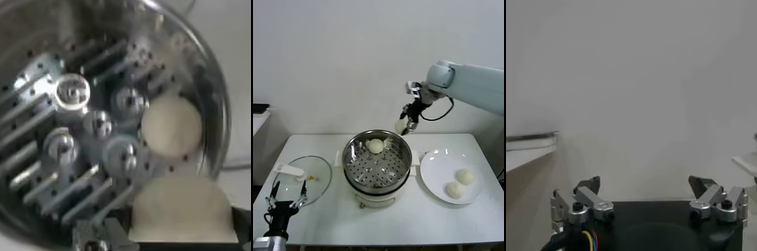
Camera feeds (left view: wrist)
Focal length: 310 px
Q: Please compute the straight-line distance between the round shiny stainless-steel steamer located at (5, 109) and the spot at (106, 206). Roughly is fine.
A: approximately 0.17 m
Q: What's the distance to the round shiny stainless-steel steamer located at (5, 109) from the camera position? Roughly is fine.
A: approximately 0.39 m
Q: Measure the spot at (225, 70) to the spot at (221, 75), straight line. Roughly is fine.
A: approximately 0.29 m
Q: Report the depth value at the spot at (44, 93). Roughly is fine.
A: approximately 0.40 m
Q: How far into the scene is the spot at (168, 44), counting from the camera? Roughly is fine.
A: approximately 0.40 m
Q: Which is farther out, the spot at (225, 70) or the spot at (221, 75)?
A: the spot at (225, 70)
